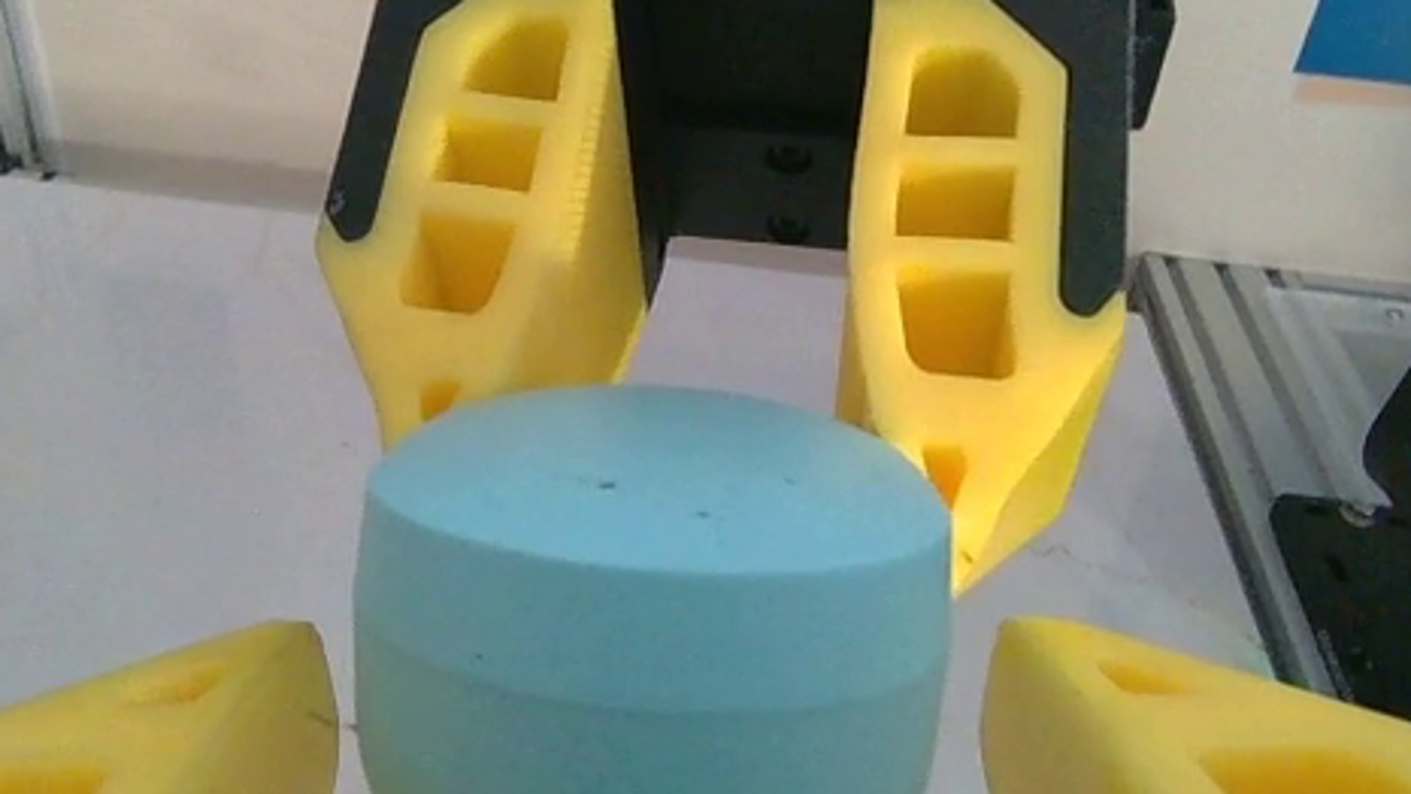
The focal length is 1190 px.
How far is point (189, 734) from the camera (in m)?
0.071
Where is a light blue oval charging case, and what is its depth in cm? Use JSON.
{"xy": [655, 607], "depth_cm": 6.1}
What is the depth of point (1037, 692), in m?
0.082
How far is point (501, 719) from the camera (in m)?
0.063
